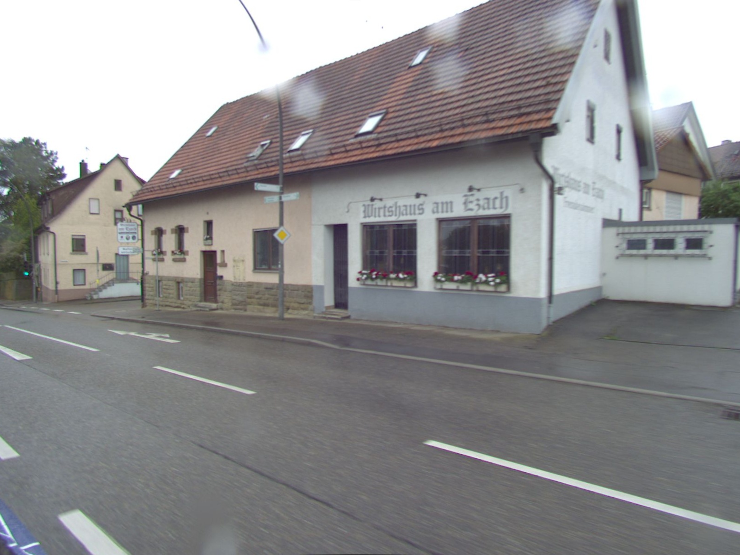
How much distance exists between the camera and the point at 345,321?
1389cm

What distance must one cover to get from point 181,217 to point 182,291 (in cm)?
323

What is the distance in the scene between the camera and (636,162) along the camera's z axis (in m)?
17.0

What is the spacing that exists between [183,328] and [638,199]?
55.2 feet

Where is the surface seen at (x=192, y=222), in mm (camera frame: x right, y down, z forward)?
(-7761, -2345, 19992)

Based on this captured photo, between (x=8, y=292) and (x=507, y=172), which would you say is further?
(x=8, y=292)

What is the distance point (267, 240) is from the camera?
1651 centimetres

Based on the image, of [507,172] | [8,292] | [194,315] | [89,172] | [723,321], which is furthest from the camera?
[8,292]

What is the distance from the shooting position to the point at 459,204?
1147 centimetres

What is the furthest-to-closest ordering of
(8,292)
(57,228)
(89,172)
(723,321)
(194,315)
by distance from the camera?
1. (8,292)
2. (89,172)
3. (57,228)
4. (194,315)
5. (723,321)

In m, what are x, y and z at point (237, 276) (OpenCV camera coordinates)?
(-5.18, -0.02, 17.88)

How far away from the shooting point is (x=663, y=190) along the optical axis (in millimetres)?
18923

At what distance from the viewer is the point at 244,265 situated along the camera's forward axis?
17518mm

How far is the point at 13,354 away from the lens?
390 inches

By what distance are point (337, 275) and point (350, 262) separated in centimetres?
210

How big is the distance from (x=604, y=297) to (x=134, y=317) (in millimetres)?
17699

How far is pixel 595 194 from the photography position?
13220 mm

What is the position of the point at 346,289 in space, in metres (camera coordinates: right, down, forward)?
(-0.83, 0.39, 15.86)

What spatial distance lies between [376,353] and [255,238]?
7.01 meters

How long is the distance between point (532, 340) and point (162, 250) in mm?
18216

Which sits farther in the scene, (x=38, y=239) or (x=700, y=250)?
(x=38, y=239)

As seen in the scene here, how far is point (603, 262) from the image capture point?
14.0 meters

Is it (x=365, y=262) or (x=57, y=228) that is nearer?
(x=365, y=262)
